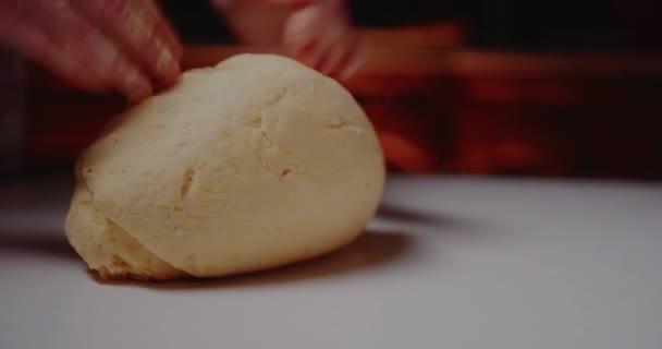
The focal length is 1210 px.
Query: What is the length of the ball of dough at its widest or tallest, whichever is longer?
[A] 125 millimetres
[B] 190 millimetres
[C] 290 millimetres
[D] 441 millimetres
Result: B
